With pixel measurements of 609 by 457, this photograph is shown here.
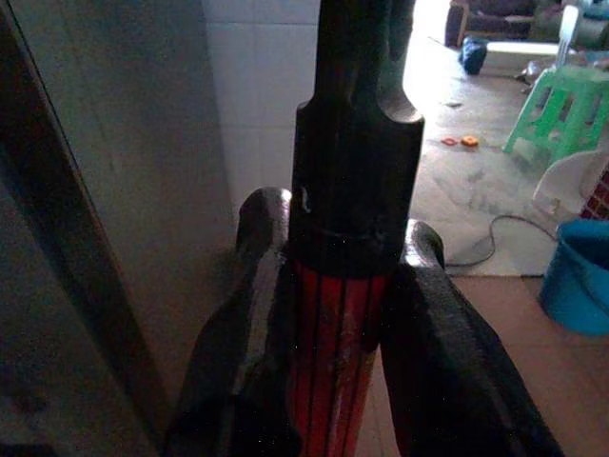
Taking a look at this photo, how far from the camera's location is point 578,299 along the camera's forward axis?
98.0cm

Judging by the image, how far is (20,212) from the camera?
1.009 ft

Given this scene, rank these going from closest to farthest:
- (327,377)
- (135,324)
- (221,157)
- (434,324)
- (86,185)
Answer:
(434,324) → (327,377) → (86,185) → (135,324) → (221,157)

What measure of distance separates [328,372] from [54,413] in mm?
558

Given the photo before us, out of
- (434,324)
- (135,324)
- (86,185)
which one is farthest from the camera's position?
(135,324)

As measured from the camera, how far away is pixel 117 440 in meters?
0.54

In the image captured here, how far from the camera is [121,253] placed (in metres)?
0.38

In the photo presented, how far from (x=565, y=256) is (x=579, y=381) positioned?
0.969 ft

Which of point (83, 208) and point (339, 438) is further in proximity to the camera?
point (83, 208)

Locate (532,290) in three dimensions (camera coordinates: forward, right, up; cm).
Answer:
(113.8, 66.4, -18.7)

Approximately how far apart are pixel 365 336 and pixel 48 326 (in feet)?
1.37

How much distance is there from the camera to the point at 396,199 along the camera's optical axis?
0.217 ft

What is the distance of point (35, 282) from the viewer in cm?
35.2

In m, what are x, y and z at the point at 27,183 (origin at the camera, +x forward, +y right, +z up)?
(0.294, -0.213, 0.034)

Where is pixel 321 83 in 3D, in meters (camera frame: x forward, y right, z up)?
(0.062, 0.002, 0.023)

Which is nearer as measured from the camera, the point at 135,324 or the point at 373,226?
the point at 373,226

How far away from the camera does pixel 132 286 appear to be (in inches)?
15.73

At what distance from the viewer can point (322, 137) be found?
6.4 cm

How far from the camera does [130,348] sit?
424 mm

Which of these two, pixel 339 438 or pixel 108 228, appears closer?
pixel 339 438

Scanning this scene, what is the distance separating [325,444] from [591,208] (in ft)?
4.79

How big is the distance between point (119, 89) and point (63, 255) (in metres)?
0.17

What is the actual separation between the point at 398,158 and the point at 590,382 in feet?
3.69
